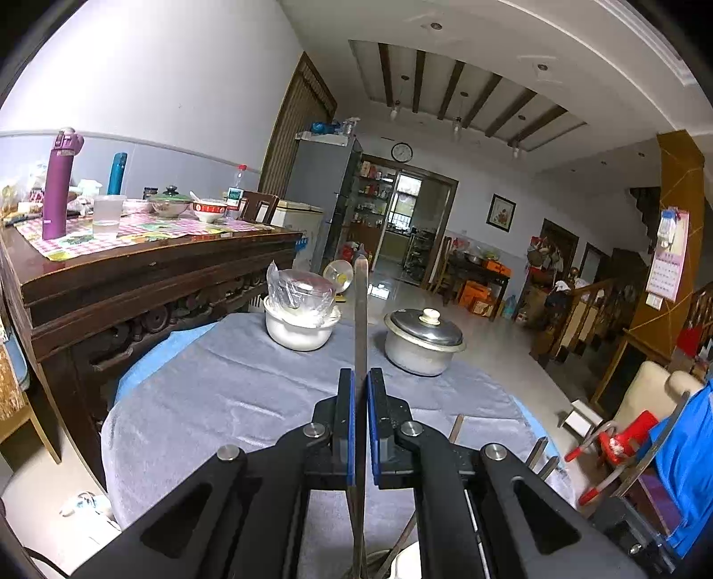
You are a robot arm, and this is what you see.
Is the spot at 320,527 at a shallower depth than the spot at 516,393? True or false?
true
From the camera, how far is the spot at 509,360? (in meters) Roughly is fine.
~2.5 m
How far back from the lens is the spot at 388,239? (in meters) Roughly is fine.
~5.1 m
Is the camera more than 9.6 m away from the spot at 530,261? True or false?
false
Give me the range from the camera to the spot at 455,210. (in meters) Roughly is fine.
~4.4 m
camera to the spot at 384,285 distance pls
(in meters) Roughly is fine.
~4.2 m
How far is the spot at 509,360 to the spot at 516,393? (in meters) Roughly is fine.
~0.7 m
